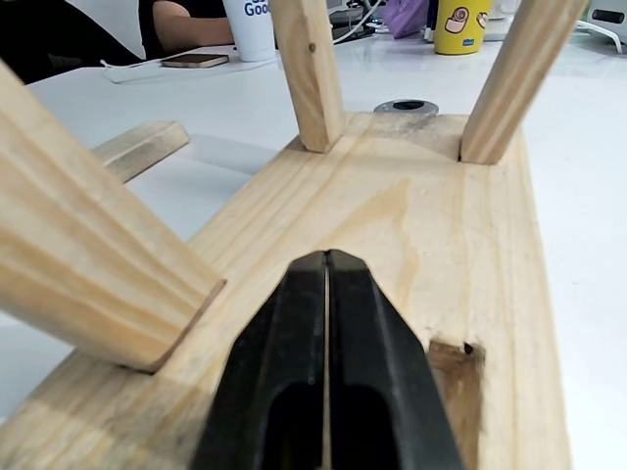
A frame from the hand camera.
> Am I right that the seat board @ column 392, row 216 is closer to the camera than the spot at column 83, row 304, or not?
No.
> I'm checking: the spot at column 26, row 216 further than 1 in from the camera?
Yes.
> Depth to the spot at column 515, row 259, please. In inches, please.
4.3 in.
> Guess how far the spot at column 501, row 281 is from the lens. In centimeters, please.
10.5 cm.
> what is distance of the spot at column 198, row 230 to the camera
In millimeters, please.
143 mm.
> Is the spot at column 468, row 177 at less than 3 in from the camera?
No.
